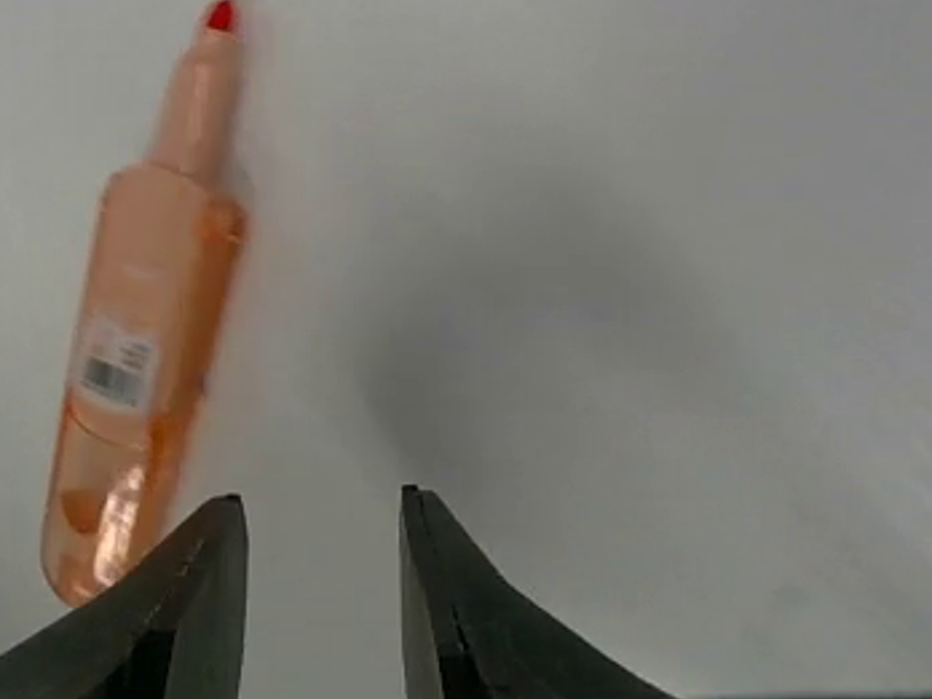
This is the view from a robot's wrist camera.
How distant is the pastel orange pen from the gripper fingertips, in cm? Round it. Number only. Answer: 6
